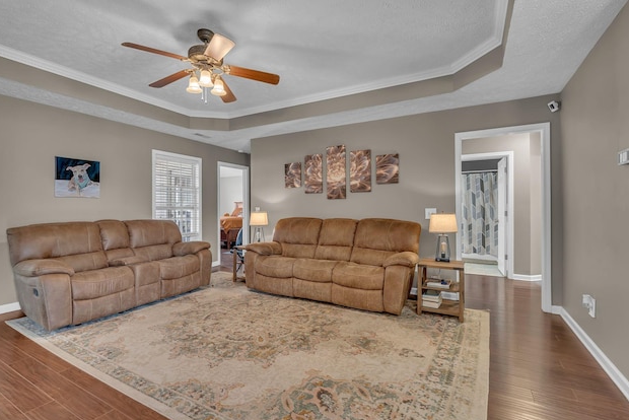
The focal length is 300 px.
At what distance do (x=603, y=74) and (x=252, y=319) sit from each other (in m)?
3.76

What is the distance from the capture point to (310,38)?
9.27 feet

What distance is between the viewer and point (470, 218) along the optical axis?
728 cm

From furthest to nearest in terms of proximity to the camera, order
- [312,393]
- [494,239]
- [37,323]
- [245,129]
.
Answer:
[494,239] → [245,129] → [37,323] → [312,393]

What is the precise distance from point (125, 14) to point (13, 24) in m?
1.06

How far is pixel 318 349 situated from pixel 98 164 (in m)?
4.10

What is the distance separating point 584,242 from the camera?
9.07 feet

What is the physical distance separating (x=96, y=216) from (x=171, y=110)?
195 centimetres

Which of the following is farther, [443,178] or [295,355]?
[443,178]

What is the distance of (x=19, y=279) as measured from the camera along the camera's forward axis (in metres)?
3.14

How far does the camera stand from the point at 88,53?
3063 mm

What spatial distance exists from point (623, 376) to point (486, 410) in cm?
103

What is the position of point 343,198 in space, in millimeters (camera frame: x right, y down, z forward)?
(462, -187, 4832)

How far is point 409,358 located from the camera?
2.41 m

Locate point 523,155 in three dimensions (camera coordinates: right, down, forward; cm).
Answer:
(356, -92, 515)

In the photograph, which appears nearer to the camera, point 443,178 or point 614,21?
point 614,21

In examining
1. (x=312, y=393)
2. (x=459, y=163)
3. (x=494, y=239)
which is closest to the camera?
(x=312, y=393)

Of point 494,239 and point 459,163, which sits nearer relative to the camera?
point 459,163

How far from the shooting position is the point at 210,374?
217cm

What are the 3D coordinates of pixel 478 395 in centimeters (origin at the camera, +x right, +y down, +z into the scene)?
(105, 119, 195)

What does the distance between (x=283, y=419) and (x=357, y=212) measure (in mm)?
3339

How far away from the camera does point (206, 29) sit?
8.56 feet

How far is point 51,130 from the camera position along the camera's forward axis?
152 inches
